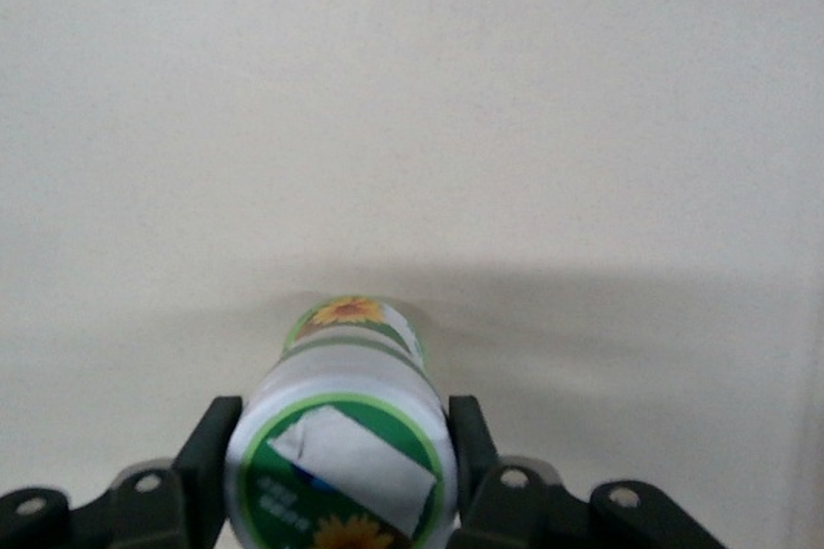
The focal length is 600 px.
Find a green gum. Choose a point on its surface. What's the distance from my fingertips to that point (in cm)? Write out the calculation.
Where the fingertips would meet: at (348, 418), depth: about 15.5 cm
Green gum: at (341, 466), depth: about 12.9 cm
Forward = object depth - fingertip depth = 12.9 - 15.5 = -2.6 cm
Right of the fingertips: about 0.0 cm
Down from the fingertips: about 0.2 cm
Total distance = sqrt(forward^2 + right^2 + down^2) = sqrt((-2.6)^2 + 0.0^2 + 0.2^2) = 2.6 cm
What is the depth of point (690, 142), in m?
0.224
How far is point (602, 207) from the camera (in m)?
0.226
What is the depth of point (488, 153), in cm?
22.5
